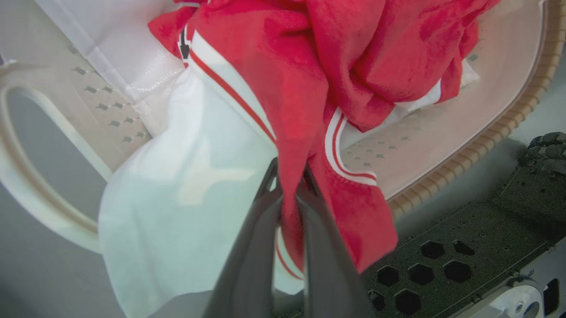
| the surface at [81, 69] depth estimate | 12.7cm. |
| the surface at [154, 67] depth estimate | 17.4cm. |
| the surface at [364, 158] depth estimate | 18.2cm. |
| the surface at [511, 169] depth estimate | 31.7cm. |
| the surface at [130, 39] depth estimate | 15.3cm. |
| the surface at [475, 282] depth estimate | 20.4cm. |
